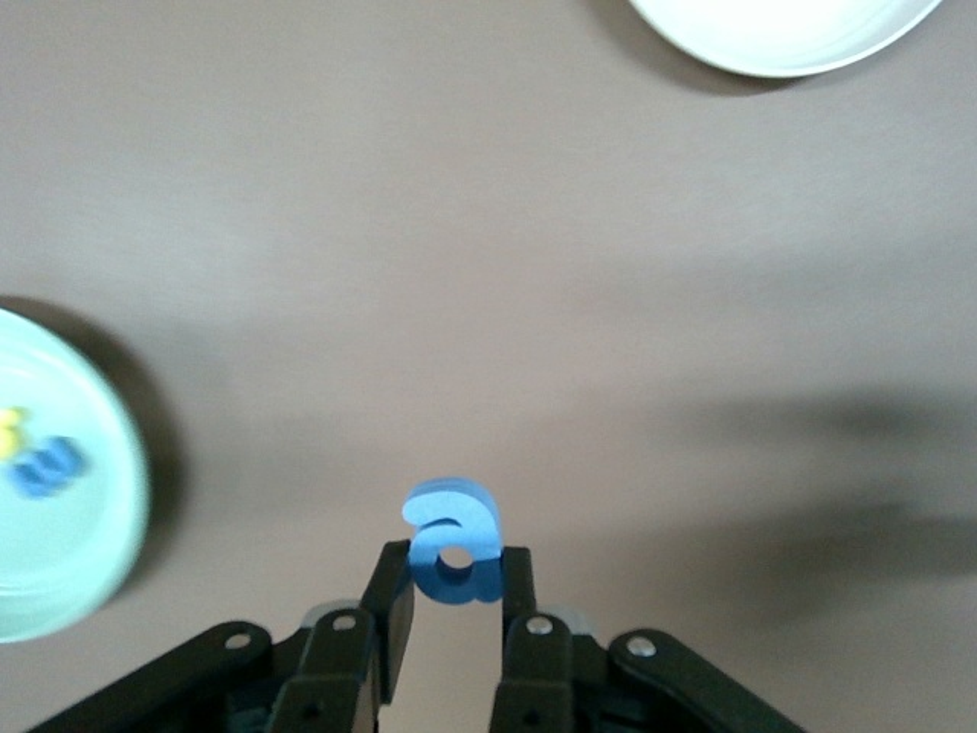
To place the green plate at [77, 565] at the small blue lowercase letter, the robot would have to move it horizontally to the right in the image.
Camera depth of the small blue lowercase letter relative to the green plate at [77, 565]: closer.
